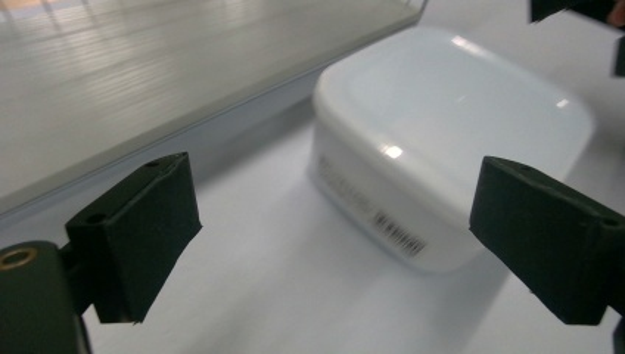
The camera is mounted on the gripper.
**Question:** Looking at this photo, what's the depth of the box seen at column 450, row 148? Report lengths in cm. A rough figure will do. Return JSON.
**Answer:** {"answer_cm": 17}

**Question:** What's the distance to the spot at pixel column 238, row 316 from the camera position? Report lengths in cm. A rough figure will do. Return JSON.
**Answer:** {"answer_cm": 14}

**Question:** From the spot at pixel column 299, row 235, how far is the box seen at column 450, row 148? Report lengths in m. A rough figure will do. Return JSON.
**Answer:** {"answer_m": 0.09}

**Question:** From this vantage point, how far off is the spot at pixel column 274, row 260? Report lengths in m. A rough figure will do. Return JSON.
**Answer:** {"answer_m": 0.16}

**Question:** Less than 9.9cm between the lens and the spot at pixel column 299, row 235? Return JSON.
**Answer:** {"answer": false}

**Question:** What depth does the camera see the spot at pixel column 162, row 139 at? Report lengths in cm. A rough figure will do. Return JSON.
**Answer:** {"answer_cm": 19}

